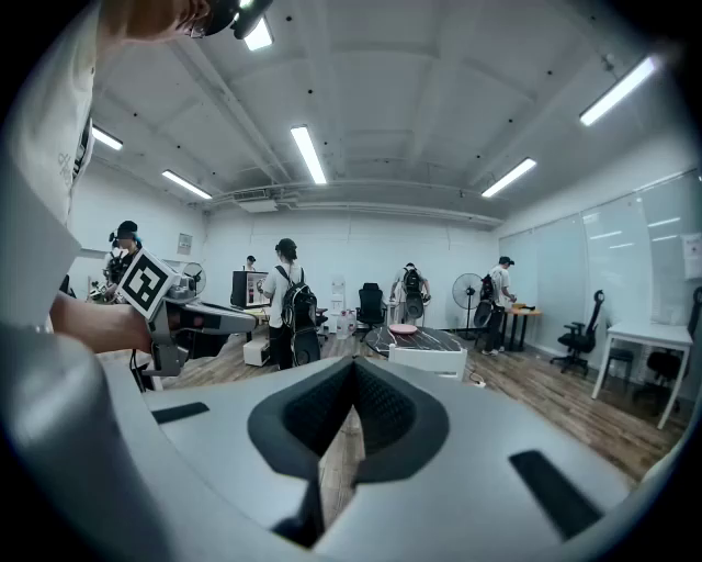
- Which is the closer of the two, the spot at pixel 307,281 or the chair at 429,359?
- The chair at 429,359
- depth from camera for the spot at pixel 200,271
Report lengths in metres.
- 3.12 m
- Need depth of the spot at pixel 273,192 from the camera. Report lengths in metres.
- 3.26 m
- What depth does the camera see the spot at pixel 217,154 at? Report lengths in metres.
- 2.16 m
- Depth of the spot at pixel 350,206 from the viewer? Report lengths in metres.
- 3.26 m
- What's the camera's distance to the spot at pixel 285,218? Report lengths in metres.
- 3.84 m
- what is distance between the chair at 429,359 and the spot at pixel 285,218
Report lengths in metres.
- 4.18 m
- Estimate the real-world distance between the spot at pixel 307,281 and the spot at pixel 350,206. Report lengths in metres.
- 1.88 m
